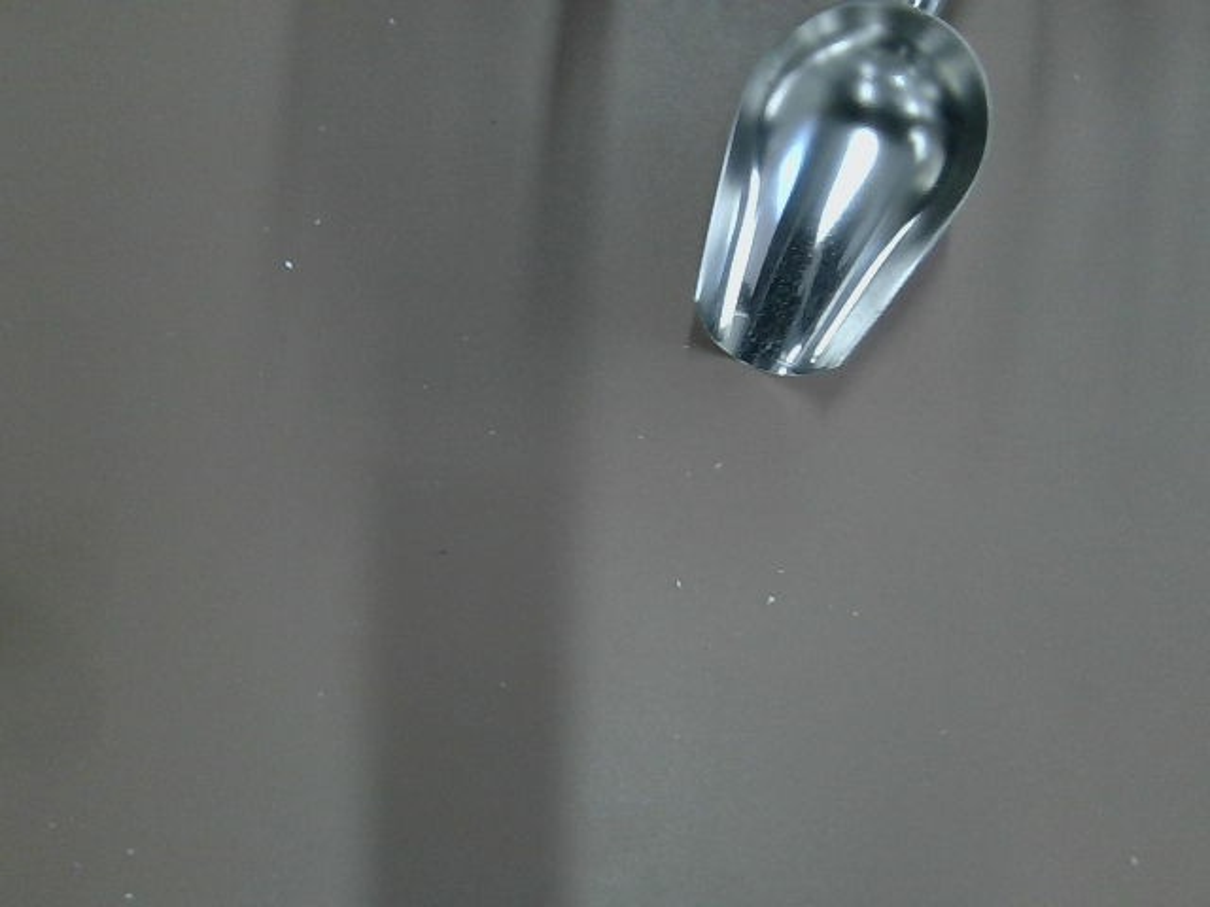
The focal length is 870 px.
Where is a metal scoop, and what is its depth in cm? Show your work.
Location: (859, 136)
Edges: (728, 150), (952, 216)
Size in pixels = √((952 − 728)² + (216 − 150)²) = 234 px
Real size ≈ 9.3 cm
Distance from the camera = focal length × real size / size in pixels = 870 × 9.3 / 234 = 34.6 cm
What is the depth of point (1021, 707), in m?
0.380
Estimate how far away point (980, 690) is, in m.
0.381
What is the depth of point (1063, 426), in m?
0.378
